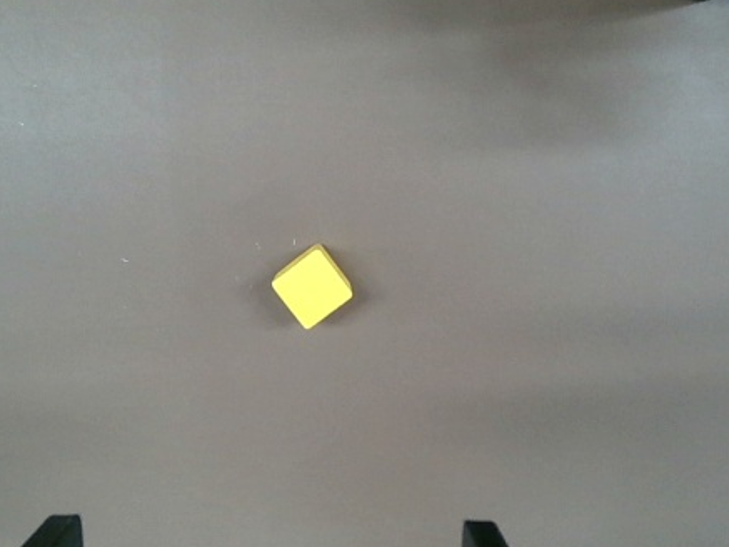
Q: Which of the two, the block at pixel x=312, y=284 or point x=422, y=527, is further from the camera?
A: point x=422, y=527
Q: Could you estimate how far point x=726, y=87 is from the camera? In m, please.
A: 0.570
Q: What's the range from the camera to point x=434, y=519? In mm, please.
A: 618
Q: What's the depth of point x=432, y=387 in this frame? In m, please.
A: 0.597
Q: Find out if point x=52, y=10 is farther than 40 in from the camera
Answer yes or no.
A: No
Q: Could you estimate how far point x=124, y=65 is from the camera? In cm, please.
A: 54.0
